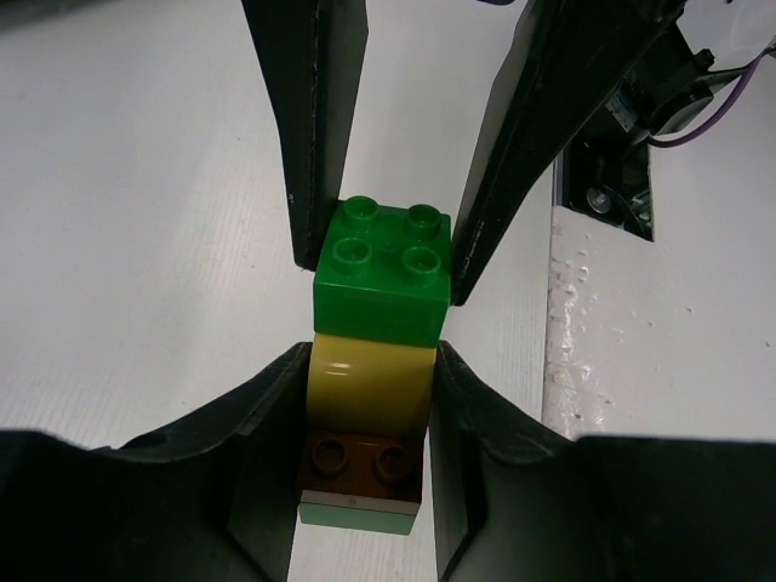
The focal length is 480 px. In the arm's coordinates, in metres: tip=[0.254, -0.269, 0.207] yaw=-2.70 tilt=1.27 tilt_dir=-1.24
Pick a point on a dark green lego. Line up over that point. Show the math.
Dark green lego: at (381, 287)
Spot straight below the gripper: (365, 352)
Gap right in the image: about -0.011 m (measured parallel to the ground, though from here the point appears right of the landing spot)
Gap up in the image: about 0.002 m
Image right, in the arm's axes = (cos(yaw), sin(yaw)) = (cos(-2.70), sin(-2.70)) = (-0.904, -0.427)
Image up, in the arm's axes = (-sin(yaw), cos(yaw)) = (0.427, -0.904)
Move = gap right * image right + gap up * image up = -0.011 * (-0.904, -0.427) + 0.002 * (0.427, -0.904) = (0.011, 0.003) m
Goal = tip + move = (0.254, -0.269) + (0.011, 0.003) = (0.265, -0.266) m
Length of the move = sqrt(0.011^2 + 0.003^2) = 0.011 m
Lined up already (within 0.02 m)? 0.011 < 0.02, so yes
